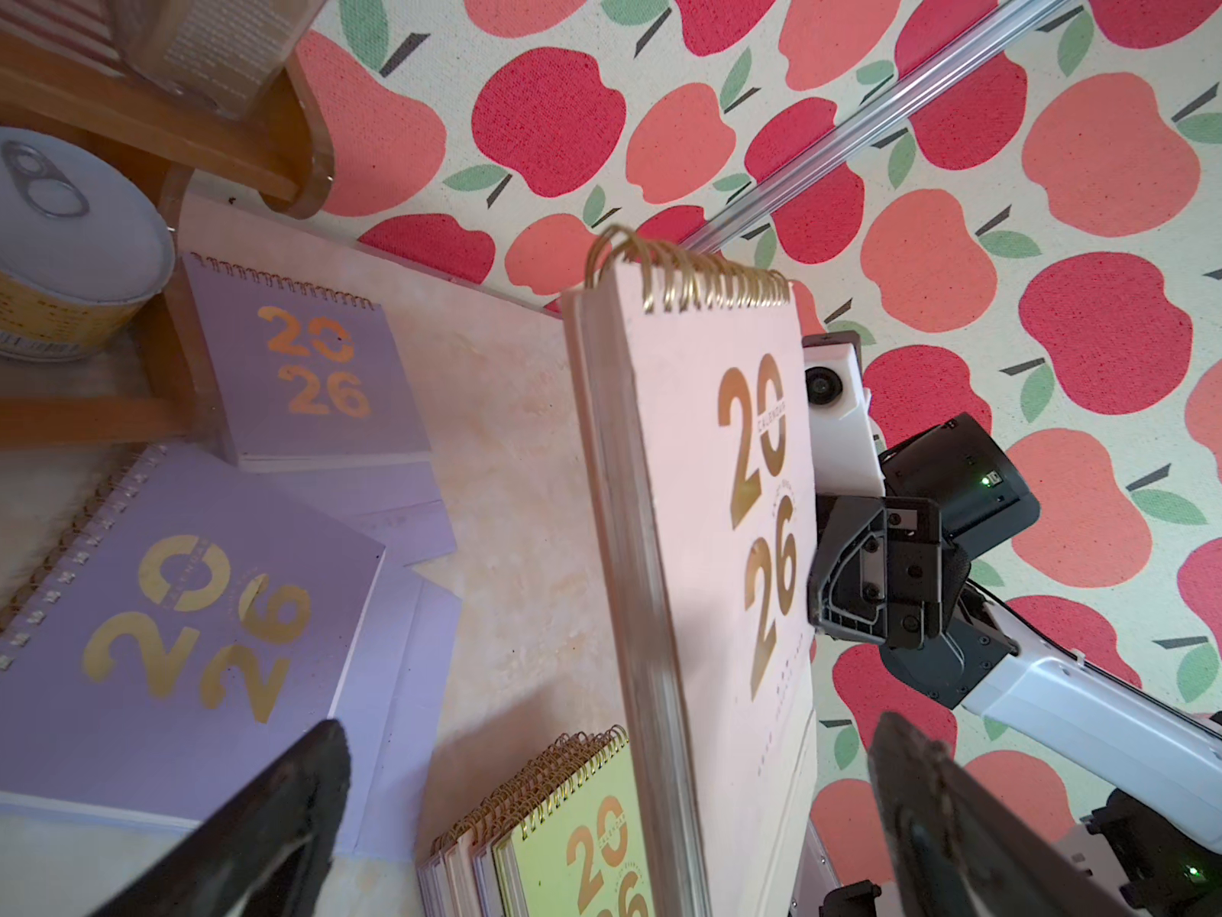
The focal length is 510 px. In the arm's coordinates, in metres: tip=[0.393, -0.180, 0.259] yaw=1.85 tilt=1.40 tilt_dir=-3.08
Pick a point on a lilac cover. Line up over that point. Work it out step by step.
Lilac cover: pixel (73, 740)
Spot straight below the gripper: (602, 738)
Offset right in the picture ≈ -0.038 m
Offset up in the picture ≈ 0.042 m
Picture right, in the arm's axes = (cos(yaw), sin(yaw)) = (cos(1.85), sin(1.85)) = (-0.276, 0.961)
Picture up, in the arm's axes = (-sin(yaw), cos(yaw)) = (-0.961, -0.276)
Move = offset right × picture right + offset up × picture up = -0.038 × (-0.276, 0.961) + 0.042 × (-0.961, -0.276) = (-0.030, -0.048) m
Target = tip + move = (0.393, -0.180) + (-0.030, -0.048) = (0.363, -0.228) m
Length of the move = √((-0.030)² + (-0.048)²) = 0.057 m
Lined up before the move (within 0.02 m)? 0.057 ≥ 0.02, so no
